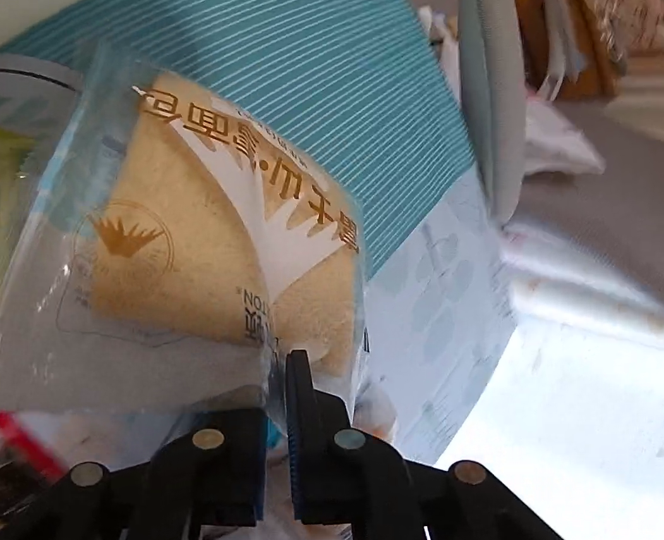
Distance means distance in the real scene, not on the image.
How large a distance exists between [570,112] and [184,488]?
30.07 inches

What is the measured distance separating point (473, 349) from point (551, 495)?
157 millimetres

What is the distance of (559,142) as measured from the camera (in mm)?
383

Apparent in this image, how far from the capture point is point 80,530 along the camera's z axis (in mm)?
45

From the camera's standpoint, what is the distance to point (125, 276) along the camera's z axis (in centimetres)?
9.3

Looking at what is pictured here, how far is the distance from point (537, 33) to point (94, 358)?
878 millimetres

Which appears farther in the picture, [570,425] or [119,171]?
[570,425]

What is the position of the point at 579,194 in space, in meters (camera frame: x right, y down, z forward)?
(0.301, -0.087, 0.391)

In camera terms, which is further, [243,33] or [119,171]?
[243,33]

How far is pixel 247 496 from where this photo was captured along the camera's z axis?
0.212ft

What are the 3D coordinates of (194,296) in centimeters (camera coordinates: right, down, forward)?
(-3.8, 0.7, 10.2)

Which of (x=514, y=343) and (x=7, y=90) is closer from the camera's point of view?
(x=7, y=90)

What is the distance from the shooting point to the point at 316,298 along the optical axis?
13.3 centimetres

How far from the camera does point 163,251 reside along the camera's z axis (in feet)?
0.320

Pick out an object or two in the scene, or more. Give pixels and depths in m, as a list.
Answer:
- bread packet (171,242): 0.099 m

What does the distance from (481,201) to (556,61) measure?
56.2 centimetres

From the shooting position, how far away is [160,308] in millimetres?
97

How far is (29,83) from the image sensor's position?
0.303 feet
